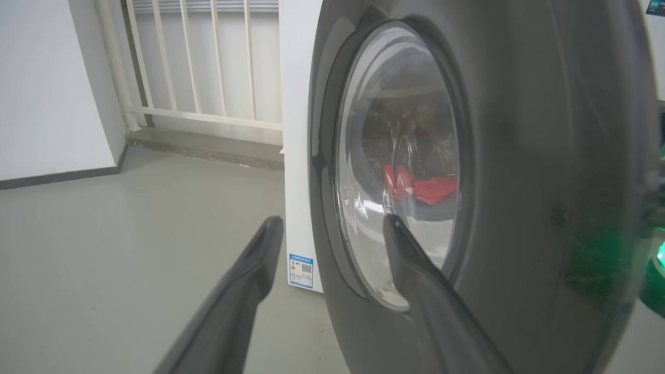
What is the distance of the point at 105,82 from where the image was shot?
1.173 meters

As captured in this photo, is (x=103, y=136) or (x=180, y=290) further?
(x=103, y=136)

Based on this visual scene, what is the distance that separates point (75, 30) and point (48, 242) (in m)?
0.864

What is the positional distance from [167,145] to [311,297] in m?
1.162

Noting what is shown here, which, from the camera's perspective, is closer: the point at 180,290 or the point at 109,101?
the point at 180,290

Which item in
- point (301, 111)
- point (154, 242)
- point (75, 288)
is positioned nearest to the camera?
point (301, 111)

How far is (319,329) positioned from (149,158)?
1.395 meters

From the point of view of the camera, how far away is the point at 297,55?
427 millimetres

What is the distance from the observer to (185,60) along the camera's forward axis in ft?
3.656

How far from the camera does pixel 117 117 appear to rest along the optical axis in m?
1.258

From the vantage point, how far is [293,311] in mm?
654

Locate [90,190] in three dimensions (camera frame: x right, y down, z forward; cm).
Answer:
(-111.4, 3.1, 113.3)

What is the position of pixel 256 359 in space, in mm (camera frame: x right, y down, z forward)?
(-162, 382, 543)

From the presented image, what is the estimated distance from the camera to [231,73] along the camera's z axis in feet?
3.615

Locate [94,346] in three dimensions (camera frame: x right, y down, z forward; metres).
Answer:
(-0.520, 0.358, 0.525)

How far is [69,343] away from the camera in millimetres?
525

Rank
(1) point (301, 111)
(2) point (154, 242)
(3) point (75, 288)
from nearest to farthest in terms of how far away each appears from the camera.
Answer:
(1) point (301, 111)
(3) point (75, 288)
(2) point (154, 242)

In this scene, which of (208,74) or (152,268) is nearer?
(152,268)

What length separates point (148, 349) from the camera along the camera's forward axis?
535mm

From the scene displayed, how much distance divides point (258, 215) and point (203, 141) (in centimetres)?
61.5

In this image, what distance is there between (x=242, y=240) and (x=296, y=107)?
568 millimetres

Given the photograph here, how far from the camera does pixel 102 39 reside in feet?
3.692

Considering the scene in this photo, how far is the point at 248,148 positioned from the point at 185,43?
53.2 cm
